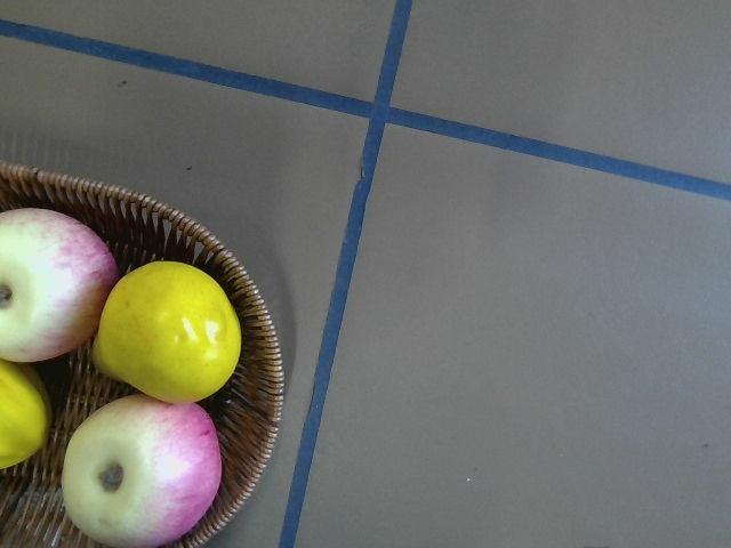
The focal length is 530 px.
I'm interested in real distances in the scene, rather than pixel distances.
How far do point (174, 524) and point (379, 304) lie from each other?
0.561 ft

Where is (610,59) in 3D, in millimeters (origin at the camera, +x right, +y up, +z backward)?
(156, 136, -338)

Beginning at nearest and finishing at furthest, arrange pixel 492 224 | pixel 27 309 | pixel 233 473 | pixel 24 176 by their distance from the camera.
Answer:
pixel 27 309 → pixel 24 176 → pixel 233 473 → pixel 492 224

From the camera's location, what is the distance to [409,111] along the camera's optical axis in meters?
0.336

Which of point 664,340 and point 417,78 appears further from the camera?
point 664,340

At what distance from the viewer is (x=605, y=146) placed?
34.4cm

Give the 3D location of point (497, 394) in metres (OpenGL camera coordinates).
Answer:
(0.088, -0.083, -0.356)

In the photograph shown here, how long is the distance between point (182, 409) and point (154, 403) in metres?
0.015

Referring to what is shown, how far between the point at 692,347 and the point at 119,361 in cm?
35.9

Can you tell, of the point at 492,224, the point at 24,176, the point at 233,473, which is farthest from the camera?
the point at 492,224

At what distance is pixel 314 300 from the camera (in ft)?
1.132

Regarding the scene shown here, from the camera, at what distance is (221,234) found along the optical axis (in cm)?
33.8

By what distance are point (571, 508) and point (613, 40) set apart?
31.5 cm

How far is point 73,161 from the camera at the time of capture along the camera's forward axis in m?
0.330

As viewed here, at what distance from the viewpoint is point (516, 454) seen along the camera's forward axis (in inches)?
14.22

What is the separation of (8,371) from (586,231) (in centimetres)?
35.4

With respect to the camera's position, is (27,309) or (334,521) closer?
(27,309)

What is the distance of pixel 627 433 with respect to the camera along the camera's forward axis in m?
0.363

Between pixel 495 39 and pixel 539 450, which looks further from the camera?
pixel 539 450

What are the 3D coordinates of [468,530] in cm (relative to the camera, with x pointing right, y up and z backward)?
(7.0, -17.8, -36.5)

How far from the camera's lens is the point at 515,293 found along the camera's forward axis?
0.350 meters

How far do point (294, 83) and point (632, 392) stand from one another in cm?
30.4

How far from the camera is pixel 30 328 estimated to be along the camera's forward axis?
264 mm
